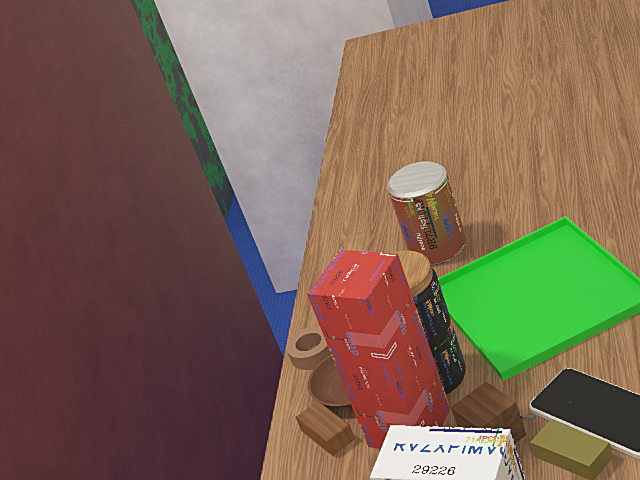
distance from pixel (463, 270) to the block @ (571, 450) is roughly 1 foot
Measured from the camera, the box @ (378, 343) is 4 feet away.
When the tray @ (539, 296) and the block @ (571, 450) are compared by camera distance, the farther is the tray.
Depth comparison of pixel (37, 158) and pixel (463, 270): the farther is pixel (37, 158).
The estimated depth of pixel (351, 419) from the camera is 4 feet.
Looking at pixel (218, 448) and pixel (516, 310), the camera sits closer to pixel (516, 310).
